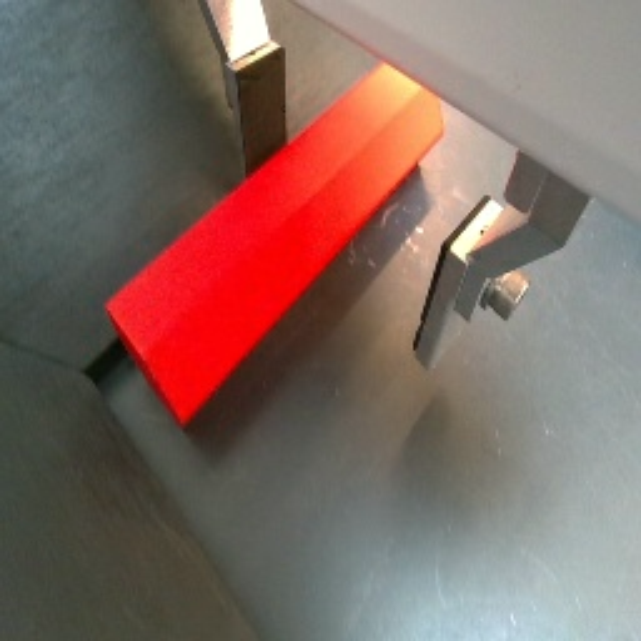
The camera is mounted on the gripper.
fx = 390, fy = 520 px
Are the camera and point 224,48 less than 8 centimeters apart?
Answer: Nope.
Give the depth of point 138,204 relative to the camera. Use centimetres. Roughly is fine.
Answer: It's roughly 15 centimeters from the lens.
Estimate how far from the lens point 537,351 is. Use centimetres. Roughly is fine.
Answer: The depth is 15 centimeters.
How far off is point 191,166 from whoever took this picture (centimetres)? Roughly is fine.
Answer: Point 191,166 sits about 16 centimeters away.
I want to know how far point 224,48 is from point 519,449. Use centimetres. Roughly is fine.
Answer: Looks like 14 centimeters.
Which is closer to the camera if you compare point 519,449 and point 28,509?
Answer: Going with point 28,509.
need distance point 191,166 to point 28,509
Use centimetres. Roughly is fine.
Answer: That's roughly 11 centimeters.
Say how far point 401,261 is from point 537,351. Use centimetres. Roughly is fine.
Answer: Close to 6 centimeters.
